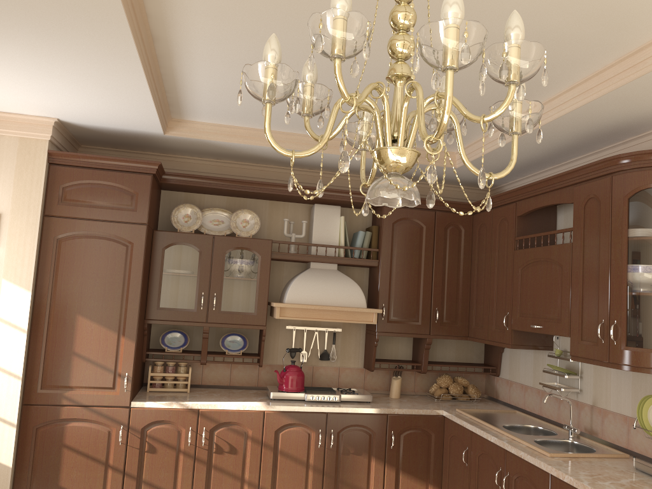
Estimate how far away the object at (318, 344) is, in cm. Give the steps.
Endpoints: (317, 329), (319, 359)
Actual size ~ 22.8 cm
Size in pixels = sqrt((319 - 317)**2 + (359 - 329)**2) = 30 px
Focal length ~ 560 px
Distance = focal length * actual size / size in pixels = 560 * 22.8 / 30 = 425.6 cm
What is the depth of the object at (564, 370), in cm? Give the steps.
Endpoints: (546, 365), (577, 375)
Actual size ~ 19.4 cm
Size in pixels = sqrt((577 - 546)**2 + (375 - 365)**2) = 33 px
Distance = focal length * actual size / size in pixels = 560 * 19.4 / 33 = 329.2 cm
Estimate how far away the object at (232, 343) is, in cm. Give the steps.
Endpoints: (219, 343), (248, 343)
Actual size ~ 20.3 cm
Size in pixels = 248 - 219 = 29 px
Distance = focal length * actual size / size in pixels = 560 * 20.3 / 29 = 392.0 cm
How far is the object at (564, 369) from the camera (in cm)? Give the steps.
Endpoints: (547, 364), (577, 374)
Actual size ~ 19.1 cm
Size in pixels = sqrt((577 - 547)**2 + (374 - 364)**2) = 32 px
Distance = focal length * actual size / size in pixels = 560 * 19.1 / 32 = 334.2 cm
